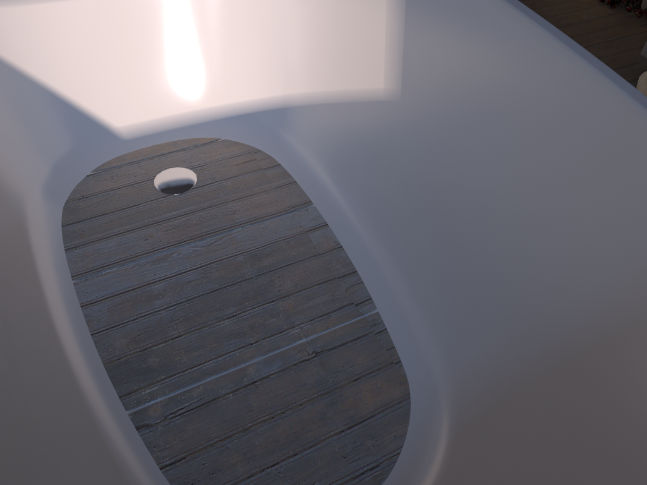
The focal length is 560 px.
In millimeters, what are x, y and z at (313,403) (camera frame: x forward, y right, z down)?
(1166, -22, 336)

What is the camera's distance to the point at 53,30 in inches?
61.6

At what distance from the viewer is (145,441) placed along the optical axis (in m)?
1.10

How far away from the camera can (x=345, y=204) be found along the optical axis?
1.53 metres

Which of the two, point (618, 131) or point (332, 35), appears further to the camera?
point (332, 35)

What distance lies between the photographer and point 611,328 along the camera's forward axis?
2.72 feet

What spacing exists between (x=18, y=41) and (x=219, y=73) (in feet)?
1.82

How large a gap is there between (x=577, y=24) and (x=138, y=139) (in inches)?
75.9

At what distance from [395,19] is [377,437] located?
0.92 metres

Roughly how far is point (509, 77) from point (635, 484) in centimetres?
69

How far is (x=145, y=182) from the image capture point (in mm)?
1609

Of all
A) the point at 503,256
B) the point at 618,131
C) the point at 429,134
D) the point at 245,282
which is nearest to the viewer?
the point at 618,131

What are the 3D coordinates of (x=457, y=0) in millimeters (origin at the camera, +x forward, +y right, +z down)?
(1120, 268, -483)

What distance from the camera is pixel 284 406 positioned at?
3.80ft

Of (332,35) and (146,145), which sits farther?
(146,145)

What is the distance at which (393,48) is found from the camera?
1.32 metres

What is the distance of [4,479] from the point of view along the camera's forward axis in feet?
2.28

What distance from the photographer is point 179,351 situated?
1236 millimetres

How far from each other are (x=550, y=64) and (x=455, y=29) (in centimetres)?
26

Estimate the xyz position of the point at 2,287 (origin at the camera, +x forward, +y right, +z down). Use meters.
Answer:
(1.13, -0.65, 0.09)

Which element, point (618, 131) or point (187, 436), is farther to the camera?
point (187, 436)

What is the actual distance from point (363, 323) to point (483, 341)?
0.30 m

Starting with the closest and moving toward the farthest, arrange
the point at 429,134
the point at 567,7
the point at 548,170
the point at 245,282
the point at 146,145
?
the point at 548,170, the point at 429,134, the point at 245,282, the point at 146,145, the point at 567,7
